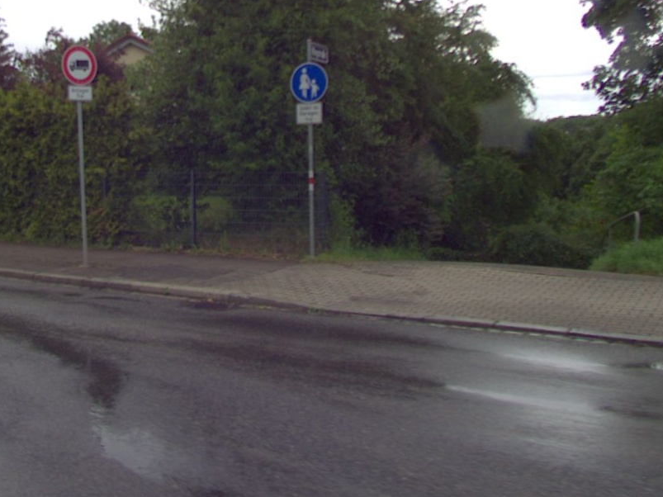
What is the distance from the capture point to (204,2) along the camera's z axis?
13884 millimetres

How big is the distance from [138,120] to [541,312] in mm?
8401

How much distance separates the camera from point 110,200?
14089 millimetres

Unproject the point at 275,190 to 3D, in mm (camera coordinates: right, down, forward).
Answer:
(-1096, -1093, 16179)

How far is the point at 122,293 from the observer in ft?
34.4

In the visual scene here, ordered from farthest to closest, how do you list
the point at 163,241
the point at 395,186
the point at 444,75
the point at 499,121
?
the point at 499,121 → the point at 444,75 → the point at 395,186 → the point at 163,241

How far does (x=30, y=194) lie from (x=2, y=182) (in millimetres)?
792

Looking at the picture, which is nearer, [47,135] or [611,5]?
[47,135]

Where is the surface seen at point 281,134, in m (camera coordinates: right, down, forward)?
(-0.82, -1.80, 13.47)

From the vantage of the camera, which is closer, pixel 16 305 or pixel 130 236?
pixel 130 236

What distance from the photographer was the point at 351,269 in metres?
12.0

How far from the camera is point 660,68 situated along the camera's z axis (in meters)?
24.6

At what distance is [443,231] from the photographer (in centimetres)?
1853

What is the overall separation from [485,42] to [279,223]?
19046 mm

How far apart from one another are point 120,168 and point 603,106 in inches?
580

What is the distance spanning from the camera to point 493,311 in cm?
928

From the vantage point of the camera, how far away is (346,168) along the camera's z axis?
15002mm

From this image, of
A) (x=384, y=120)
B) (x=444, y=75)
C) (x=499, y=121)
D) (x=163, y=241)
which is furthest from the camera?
(x=499, y=121)

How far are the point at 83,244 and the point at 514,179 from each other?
16.7 metres

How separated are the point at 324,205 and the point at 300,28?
2.89 meters

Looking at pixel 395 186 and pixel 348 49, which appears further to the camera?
pixel 395 186

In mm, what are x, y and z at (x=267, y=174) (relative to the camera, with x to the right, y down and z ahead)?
(-1058, -1183, 13768)

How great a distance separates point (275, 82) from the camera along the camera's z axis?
43.8 ft
